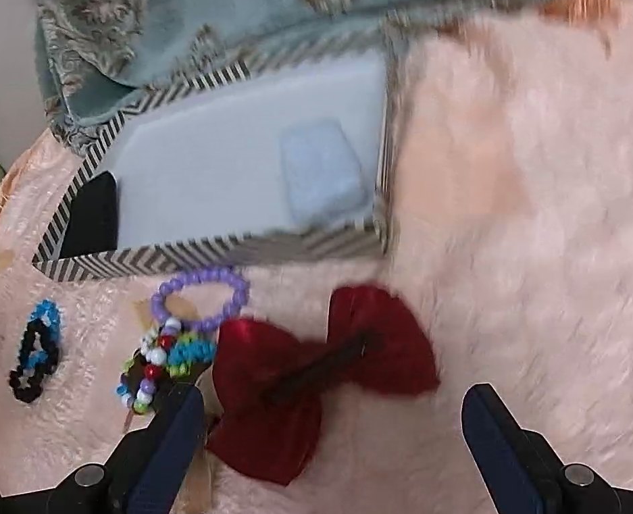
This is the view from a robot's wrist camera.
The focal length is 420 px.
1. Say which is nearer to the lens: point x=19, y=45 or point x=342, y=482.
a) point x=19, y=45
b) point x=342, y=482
b) point x=342, y=482
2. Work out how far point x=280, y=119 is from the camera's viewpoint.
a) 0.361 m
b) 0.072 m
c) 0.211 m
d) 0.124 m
a) 0.361 m
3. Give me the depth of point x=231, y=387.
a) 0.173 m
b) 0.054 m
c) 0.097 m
a) 0.173 m
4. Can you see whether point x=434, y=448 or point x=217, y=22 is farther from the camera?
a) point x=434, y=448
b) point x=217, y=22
b) point x=217, y=22
